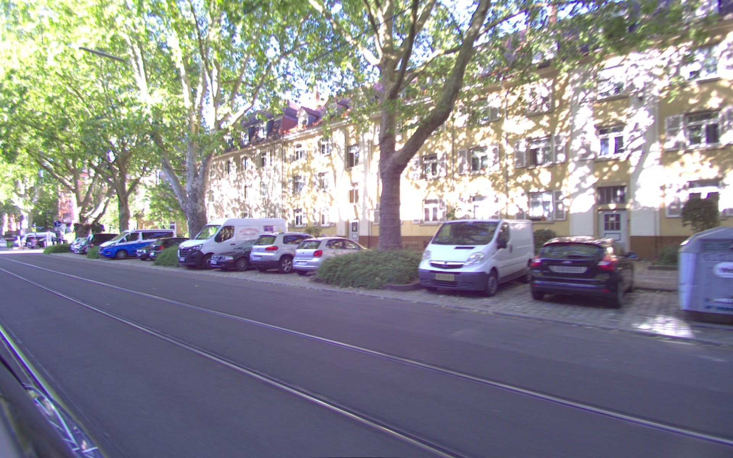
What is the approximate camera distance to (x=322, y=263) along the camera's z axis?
12.3m

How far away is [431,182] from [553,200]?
24.9 feet

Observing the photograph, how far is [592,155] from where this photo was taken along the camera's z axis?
1890 cm

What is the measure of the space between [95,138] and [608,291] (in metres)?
27.1

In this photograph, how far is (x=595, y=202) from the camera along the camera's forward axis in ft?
61.9

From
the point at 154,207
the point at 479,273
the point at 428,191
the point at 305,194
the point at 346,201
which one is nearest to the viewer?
the point at 479,273

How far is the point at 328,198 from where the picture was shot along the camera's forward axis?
31645 mm

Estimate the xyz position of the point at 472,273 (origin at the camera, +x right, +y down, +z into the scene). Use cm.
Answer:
(262, 104, 896)

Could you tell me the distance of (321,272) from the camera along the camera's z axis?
13.7 m

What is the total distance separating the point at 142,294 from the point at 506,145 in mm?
19419

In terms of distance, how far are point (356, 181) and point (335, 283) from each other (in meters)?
18.6

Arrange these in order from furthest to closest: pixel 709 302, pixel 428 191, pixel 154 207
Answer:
1. pixel 154 207
2. pixel 428 191
3. pixel 709 302

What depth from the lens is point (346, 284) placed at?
441 inches

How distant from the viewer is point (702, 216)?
14459 millimetres

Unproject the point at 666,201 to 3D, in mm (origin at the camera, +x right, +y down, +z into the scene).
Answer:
(13776, -1155, 17144)

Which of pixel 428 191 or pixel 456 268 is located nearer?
pixel 456 268

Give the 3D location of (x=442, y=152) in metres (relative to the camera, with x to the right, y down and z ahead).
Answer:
(5.29, -4.75, 24.68)

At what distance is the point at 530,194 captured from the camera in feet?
69.4

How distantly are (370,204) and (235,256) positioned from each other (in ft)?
45.9

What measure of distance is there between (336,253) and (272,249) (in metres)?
3.99

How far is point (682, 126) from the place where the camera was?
16.8 meters

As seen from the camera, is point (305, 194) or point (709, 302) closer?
point (709, 302)
